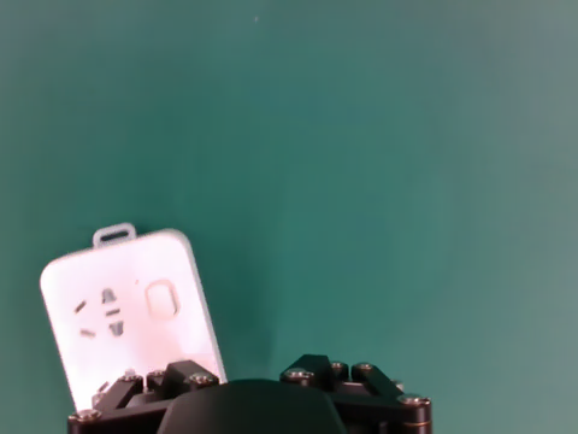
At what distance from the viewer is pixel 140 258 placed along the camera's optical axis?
10.36 inches

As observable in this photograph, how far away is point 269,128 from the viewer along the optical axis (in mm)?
293

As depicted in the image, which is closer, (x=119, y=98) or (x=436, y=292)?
(x=119, y=98)

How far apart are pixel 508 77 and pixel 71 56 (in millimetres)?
233

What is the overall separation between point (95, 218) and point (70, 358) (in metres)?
0.073

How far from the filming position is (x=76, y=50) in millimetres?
282

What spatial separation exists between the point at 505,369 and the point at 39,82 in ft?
0.977

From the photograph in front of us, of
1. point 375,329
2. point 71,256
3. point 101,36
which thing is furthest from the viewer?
point 375,329

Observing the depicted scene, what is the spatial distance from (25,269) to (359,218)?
183 mm

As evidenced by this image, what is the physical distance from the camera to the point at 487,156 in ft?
0.999

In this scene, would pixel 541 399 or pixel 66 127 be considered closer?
pixel 66 127

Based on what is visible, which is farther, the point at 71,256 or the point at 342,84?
the point at 342,84

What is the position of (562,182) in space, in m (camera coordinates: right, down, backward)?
(0.150, -0.019, -0.309)

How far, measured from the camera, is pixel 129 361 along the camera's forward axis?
267mm

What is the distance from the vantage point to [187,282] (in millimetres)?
266

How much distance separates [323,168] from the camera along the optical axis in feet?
0.974

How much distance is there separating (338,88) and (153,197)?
0.379 ft

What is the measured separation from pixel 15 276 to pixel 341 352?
0.182 meters

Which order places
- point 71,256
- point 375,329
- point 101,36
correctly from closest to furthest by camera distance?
point 71,256, point 101,36, point 375,329

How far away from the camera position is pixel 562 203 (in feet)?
1.017

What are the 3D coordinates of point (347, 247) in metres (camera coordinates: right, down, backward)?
(0.032, 0.017, -0.300)

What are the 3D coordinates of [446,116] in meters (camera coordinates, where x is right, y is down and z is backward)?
(0.085, -0.054, -0.301)

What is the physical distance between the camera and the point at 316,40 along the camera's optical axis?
29.3cm
